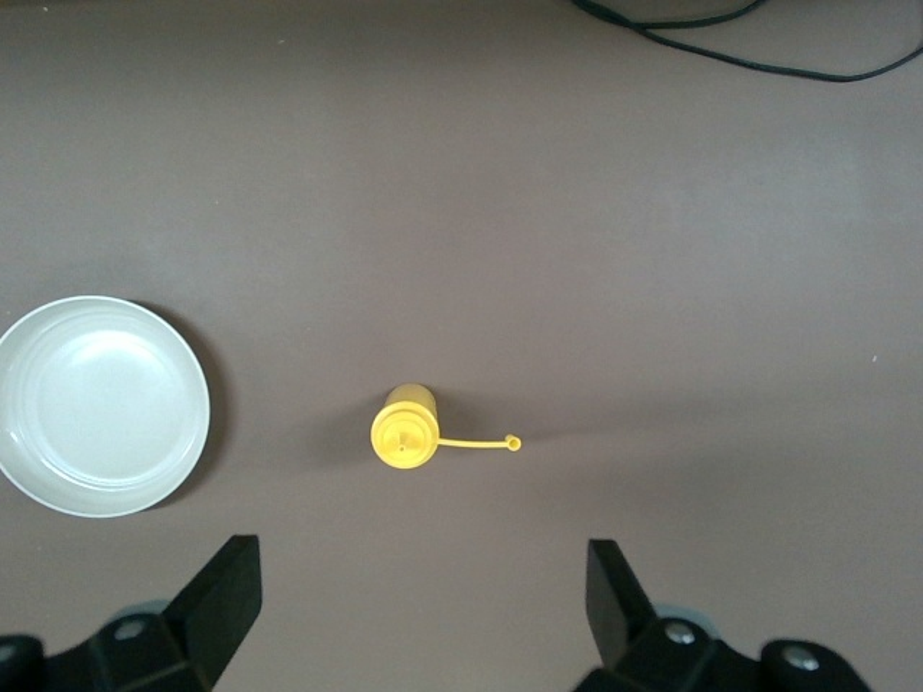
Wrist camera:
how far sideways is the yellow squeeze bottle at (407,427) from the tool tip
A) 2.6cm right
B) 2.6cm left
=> B) 2.6cm left
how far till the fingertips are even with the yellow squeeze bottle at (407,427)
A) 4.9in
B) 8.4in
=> B) 8.4in
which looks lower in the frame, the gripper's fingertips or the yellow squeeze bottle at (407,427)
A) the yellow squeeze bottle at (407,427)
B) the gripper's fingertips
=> B) the gripper's fingertips
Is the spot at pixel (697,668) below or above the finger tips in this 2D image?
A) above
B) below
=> B) below
